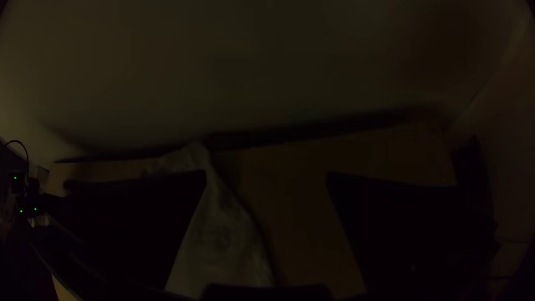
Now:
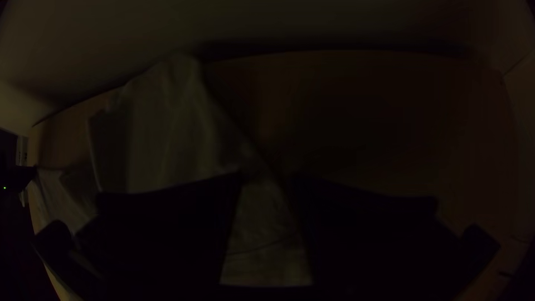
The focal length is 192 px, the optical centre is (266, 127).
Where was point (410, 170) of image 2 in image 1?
[318, 207]
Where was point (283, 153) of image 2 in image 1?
[250, 199]
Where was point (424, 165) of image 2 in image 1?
[329, 204]
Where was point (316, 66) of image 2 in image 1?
[267, 156]
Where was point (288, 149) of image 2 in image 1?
[252, 197]
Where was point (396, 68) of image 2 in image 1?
[314, 152]
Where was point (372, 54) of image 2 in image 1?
[300, 145]
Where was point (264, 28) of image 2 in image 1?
[243, 130]
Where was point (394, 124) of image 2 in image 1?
[308, 183]
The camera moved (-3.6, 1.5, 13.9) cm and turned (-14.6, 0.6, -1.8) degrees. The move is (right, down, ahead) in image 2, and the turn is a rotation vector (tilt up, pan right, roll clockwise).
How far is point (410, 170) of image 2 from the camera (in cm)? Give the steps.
In image 1: (318, 207)
Lens distortion: too large to triangulate
Depth by eye ≈ 10.0 cm
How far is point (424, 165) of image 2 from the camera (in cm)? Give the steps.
In image 1: (329, 204)
Lens distortion: too large to triangulate
Depth by eye ≈ 9.8 cm
